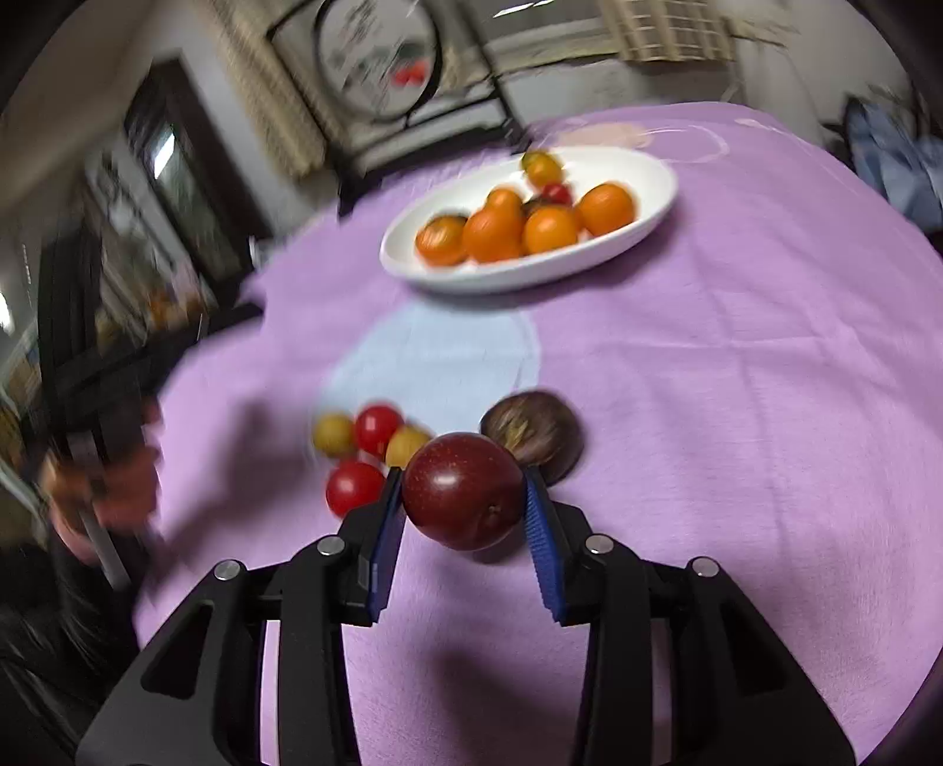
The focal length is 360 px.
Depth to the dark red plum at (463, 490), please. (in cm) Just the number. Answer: 10.0
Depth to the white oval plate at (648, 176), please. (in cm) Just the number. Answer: 24.0
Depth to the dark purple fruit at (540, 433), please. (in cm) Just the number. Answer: 13.2
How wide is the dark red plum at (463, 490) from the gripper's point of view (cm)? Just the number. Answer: 3.7
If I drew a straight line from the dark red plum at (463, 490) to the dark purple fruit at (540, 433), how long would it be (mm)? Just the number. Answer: 45
